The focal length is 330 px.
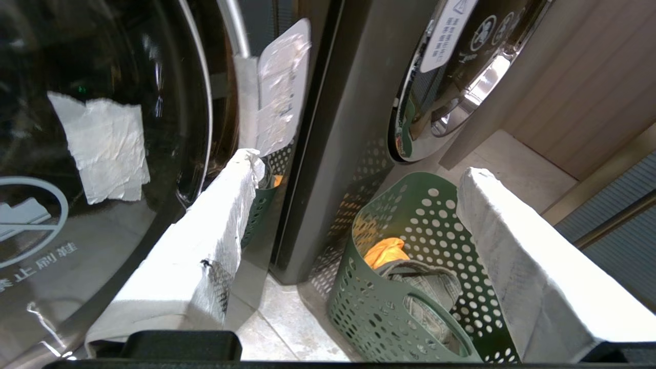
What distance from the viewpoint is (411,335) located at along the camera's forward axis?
45.1 cm

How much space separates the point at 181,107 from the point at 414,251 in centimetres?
58.0

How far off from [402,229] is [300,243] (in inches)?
9.87

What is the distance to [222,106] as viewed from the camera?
27.9 centimetres

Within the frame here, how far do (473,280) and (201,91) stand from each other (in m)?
0.598

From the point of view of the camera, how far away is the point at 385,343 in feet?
1.667

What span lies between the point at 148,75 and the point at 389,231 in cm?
59.2

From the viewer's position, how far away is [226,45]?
0.241 metres

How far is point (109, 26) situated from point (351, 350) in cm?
62.2

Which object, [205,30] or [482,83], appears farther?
[482,83]

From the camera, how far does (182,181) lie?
297mm

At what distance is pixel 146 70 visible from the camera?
22.1cm

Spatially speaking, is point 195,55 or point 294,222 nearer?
point 195,55

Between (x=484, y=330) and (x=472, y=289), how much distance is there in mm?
90

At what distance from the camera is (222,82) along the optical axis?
264mm

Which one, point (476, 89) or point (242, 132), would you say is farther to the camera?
point (476, 89)

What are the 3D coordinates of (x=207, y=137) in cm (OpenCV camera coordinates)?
(-10.7, -4.6, 29.0)

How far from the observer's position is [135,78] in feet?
0.713

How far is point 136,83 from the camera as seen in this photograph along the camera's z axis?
220mm

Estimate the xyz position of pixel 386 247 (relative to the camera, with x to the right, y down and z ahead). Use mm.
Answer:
(125, 128, 722)

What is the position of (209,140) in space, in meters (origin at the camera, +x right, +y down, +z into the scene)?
(-0.106, -0.043, 0.294)
